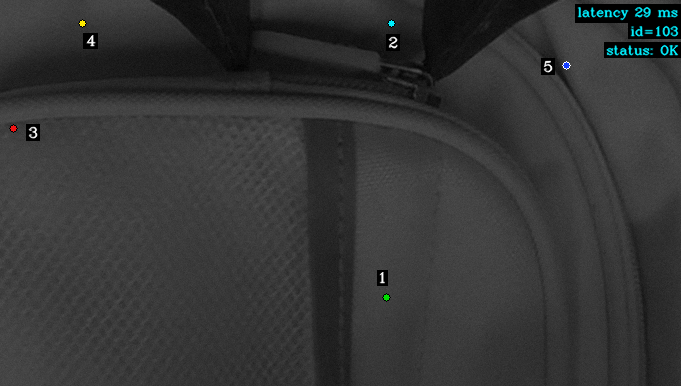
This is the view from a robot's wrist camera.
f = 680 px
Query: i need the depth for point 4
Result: Roughly 0.141 meters
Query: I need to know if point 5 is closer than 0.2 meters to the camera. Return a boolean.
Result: True
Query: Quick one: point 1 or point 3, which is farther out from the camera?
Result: Point 1
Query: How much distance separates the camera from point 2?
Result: Roughly 0.151 meters
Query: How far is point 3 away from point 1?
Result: Roughly 0.082 meters
